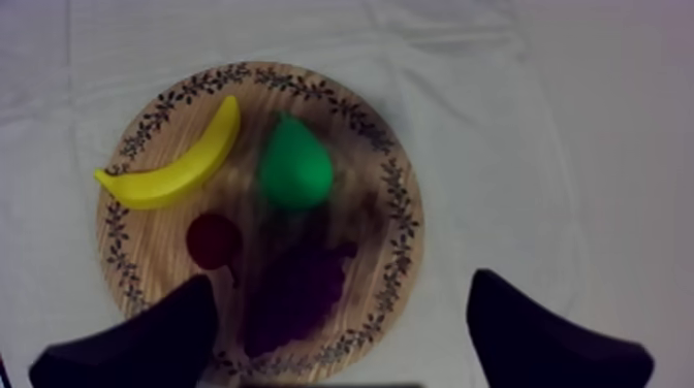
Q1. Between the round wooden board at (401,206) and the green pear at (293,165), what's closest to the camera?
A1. green pear

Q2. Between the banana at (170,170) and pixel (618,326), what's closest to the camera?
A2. banana at (170,170)

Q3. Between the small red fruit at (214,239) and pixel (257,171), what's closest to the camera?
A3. small red fruit at (214,239)

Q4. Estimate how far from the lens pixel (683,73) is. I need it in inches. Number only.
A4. 14.4

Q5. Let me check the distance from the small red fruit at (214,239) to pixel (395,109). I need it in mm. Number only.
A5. 214

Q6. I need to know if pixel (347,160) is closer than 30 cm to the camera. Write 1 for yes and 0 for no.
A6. 0

